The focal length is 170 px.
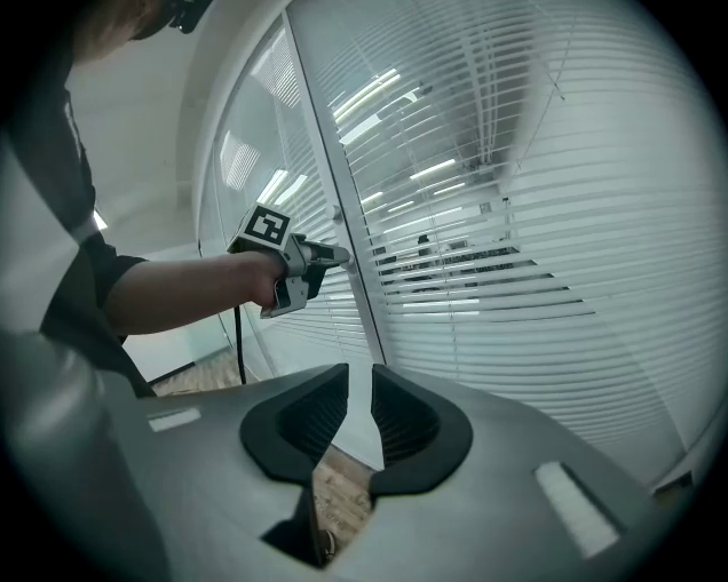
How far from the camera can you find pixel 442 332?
27.6 centimetres

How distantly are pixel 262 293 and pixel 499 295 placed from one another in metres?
0.331

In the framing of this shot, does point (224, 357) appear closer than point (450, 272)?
No

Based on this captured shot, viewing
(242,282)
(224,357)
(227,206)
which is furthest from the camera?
(224,357)

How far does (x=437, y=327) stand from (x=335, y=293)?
0.230m

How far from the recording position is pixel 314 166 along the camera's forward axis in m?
0.323

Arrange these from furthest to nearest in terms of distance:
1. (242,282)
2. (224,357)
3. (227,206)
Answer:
1. (224,357)
2. (227,206)
3. (242,282)

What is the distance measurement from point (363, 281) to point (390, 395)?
0.856 ft

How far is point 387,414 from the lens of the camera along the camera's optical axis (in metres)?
0.085

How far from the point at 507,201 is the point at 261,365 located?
1.409m

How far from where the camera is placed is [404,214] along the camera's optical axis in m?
0.263

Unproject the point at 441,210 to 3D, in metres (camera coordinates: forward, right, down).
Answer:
(0.232, 0.116, -0.120)

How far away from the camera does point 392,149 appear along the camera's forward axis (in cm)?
24.1

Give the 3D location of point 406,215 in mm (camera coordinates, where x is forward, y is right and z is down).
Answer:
(261, 69, -122)

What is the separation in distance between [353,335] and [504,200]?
384 mm

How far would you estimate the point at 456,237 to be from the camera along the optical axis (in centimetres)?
23.2

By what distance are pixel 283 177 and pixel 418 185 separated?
0.366 metres

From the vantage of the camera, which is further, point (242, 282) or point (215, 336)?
point (215, 336)

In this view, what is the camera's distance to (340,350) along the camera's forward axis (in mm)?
441

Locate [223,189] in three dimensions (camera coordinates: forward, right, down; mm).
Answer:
(720, -785, -565)

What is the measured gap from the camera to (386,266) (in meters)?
0.304

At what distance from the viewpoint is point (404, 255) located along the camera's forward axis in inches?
11.08

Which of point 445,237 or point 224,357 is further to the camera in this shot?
point 224,357
